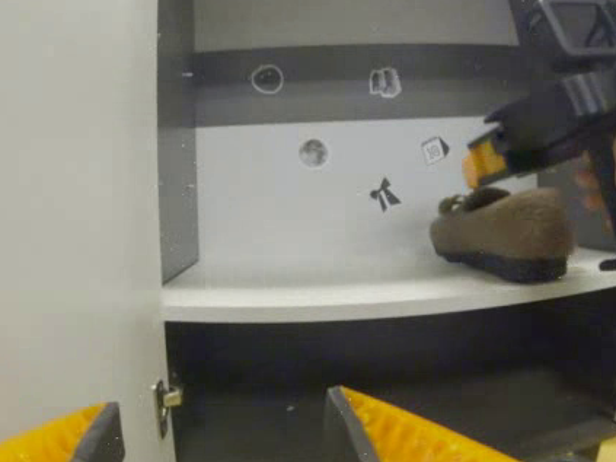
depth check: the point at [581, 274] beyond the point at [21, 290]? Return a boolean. True
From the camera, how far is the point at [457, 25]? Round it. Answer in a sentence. The depth is 24 in.
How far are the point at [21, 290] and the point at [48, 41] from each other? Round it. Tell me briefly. About 5 in, straight-line.
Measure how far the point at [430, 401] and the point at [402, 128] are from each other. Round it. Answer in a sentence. They're about 16 in apart.
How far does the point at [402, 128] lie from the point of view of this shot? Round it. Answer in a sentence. It's roughly 25 in from the lens.
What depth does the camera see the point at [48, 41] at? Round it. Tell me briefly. About 7 in.
